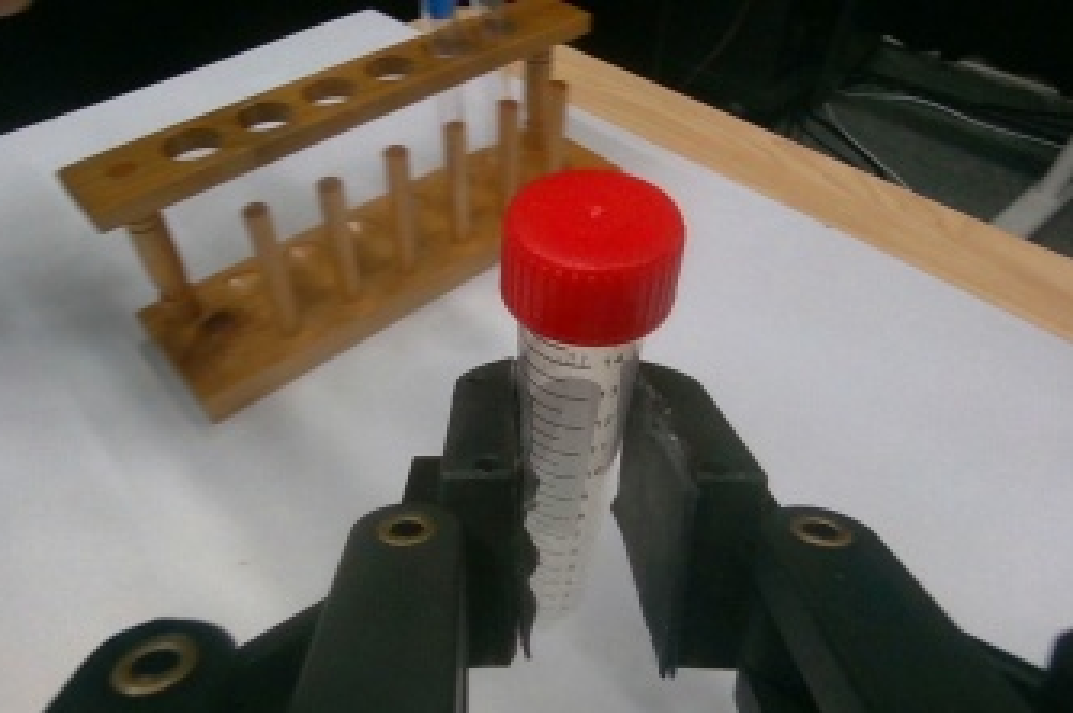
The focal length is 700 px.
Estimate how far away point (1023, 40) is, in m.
1.70
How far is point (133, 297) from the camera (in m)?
0.33
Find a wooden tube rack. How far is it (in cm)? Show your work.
Location: (245, 325)
Edge pixels: (312, 77), (435, 295)
Size in pixels = √((435 - 312)² + (295 - 77)²) = 250 px
True size ≈ 10.3 cm
Distance = focal length · true size / size in pixels = 700 · 10.3 / 250 = 28.8 cm
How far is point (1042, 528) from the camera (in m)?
0.24
